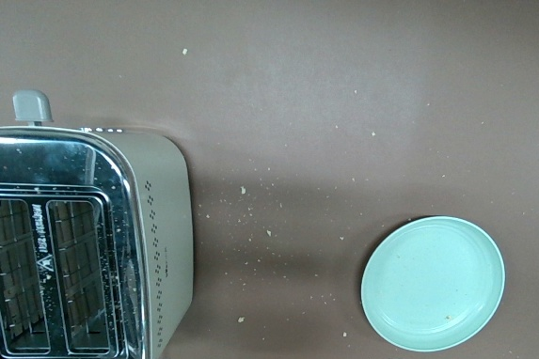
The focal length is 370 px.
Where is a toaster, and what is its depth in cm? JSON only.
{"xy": [97, 216], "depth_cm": 29.0}
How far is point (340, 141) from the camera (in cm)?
46.4
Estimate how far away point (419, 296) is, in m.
0.52
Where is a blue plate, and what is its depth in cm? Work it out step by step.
Position in the image: (434, 277)
Edge pixels: (362, 283), (503, 283)
Size in the image = 503 − 362 = 141 px
Physical size ≈ 19.9 cm
Depth = focal length × physical size ÷ size in the image = 370 × 19.9 ÷ 141 = 52.2 cm
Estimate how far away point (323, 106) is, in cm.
45.2
